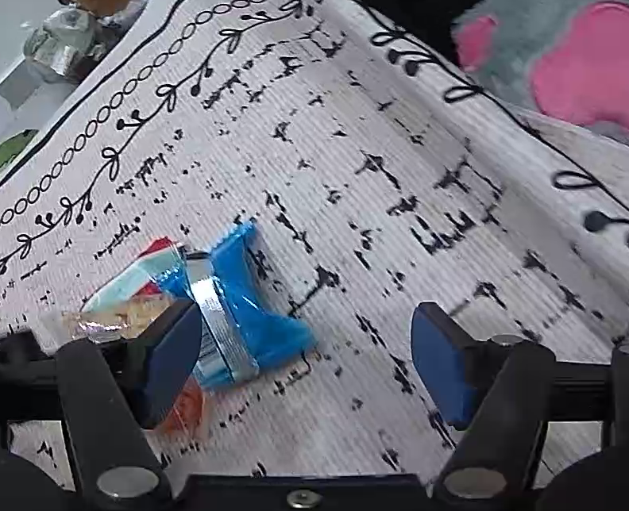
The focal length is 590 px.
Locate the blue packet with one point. (240, 305)
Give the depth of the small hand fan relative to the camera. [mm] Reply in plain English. This image doesn't seem to have a small hand fan in it.
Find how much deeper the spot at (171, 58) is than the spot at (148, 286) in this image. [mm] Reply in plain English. The gap is 61 mm.
